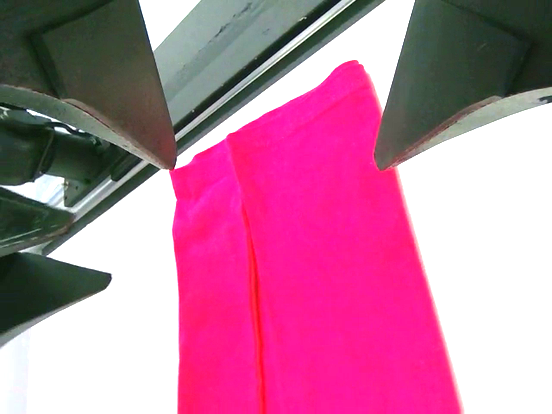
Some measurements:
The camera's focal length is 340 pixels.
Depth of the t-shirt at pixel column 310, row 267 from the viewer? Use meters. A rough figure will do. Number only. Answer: 0.24
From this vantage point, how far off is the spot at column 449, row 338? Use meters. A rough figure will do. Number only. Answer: 0.18
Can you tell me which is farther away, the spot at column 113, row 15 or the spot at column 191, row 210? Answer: spot at column 191, row 210
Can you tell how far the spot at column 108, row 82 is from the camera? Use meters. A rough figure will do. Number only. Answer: 0.09
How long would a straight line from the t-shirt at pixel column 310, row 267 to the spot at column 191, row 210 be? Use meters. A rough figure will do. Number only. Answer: 0.15
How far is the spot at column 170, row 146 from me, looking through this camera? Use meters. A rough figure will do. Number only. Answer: 0.14
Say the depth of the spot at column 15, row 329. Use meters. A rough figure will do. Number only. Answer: 0.24
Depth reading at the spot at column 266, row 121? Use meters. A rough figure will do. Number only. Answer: 0.29
